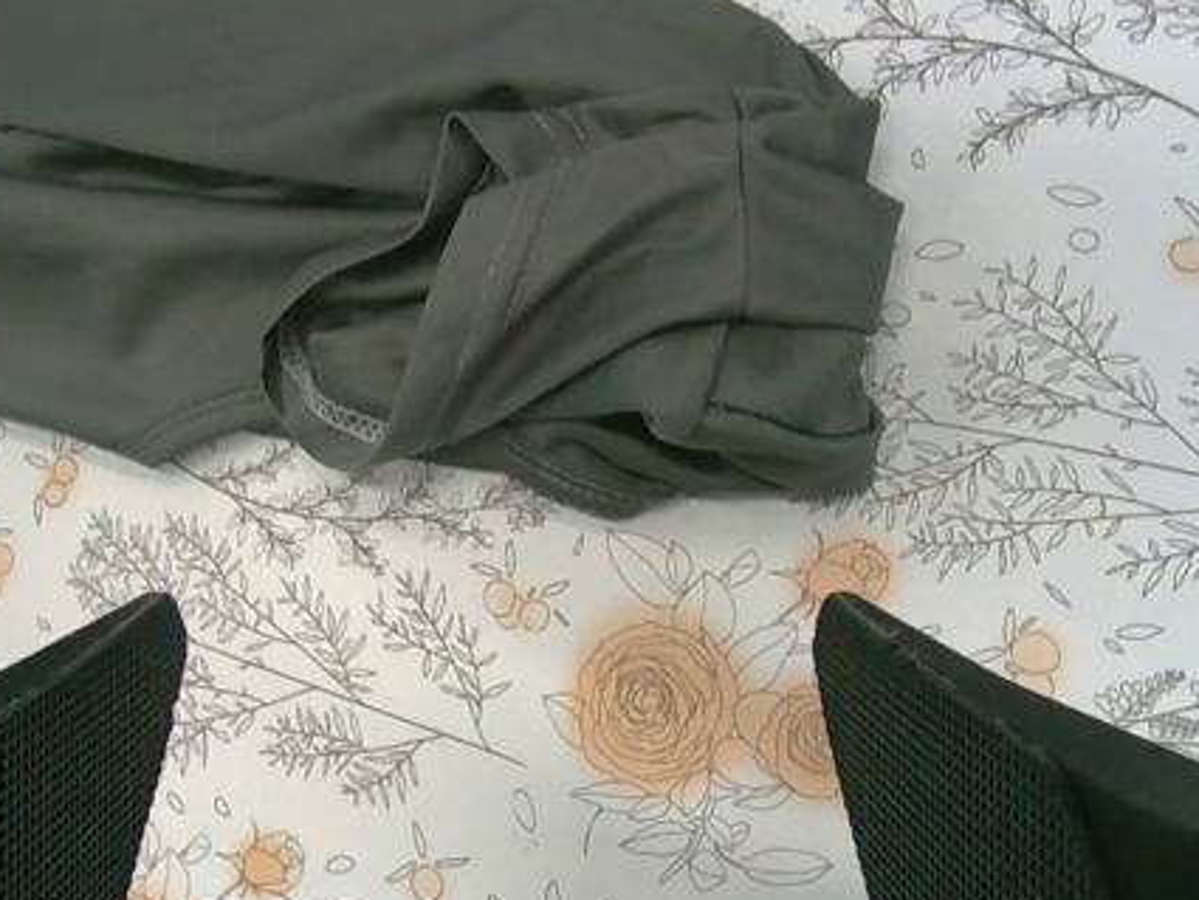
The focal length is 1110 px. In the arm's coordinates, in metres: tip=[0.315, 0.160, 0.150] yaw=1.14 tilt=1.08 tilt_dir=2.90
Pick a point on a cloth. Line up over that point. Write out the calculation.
Cloth: pixel (526, 210)
Spot straight below the gripper: (684, 647)
Error right in the picture ≈ -0.025 m
Error up in the picture ≈ 0.097 m
Picture right, in the arm's axes = (cos(yaw), sin(yaw)) = (cos(1.14), sin(1.14)) = (0.418, 0.909)
Picture up, in the arm's axes = (-sin(yaw), cos(yaw)) = (-0.909, 0.418)
Move = error right × picture right + error up × picture up = -0.025 × (0.418, 0.909) + 0.097 × (-0.909, 0.418) = (-0.099, 0.018) m
New position = tip + move = (0.315, 0.160) + (-0.099, 0.018) = (0.216, 0.178) m
Distance to move = √((-0.099)² + 0.018²) = 0.101 m
Already lined up (within 0.02 m)? 0.101 ≥ 0.02, so no
